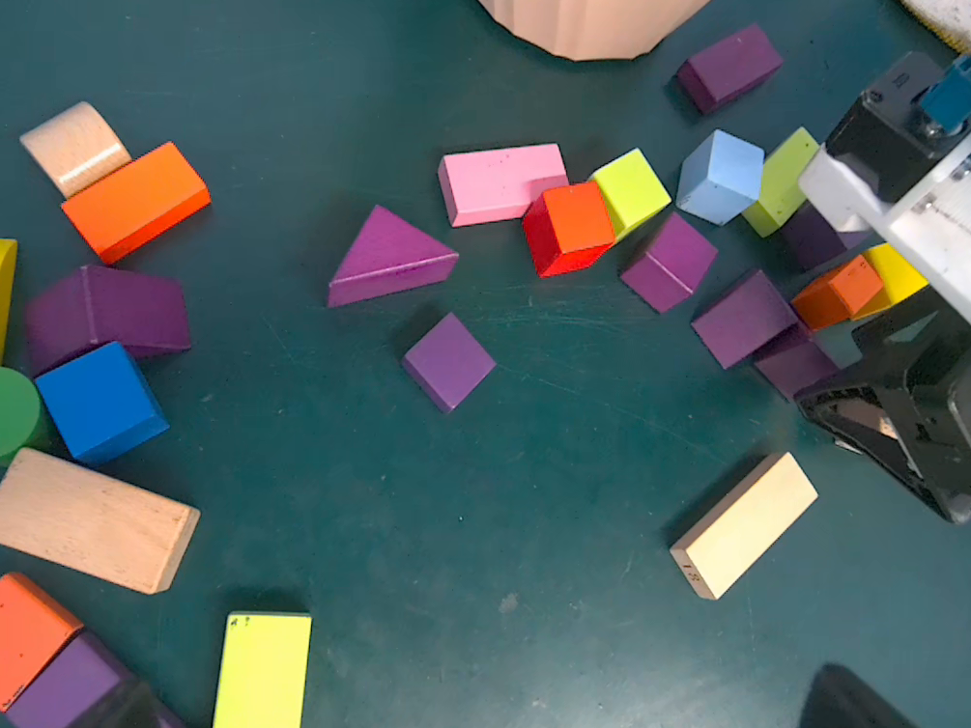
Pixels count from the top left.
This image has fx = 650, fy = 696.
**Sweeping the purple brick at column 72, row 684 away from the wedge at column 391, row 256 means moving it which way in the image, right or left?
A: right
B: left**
B: left

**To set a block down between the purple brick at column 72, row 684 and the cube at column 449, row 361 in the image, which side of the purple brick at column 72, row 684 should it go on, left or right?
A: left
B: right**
B: right

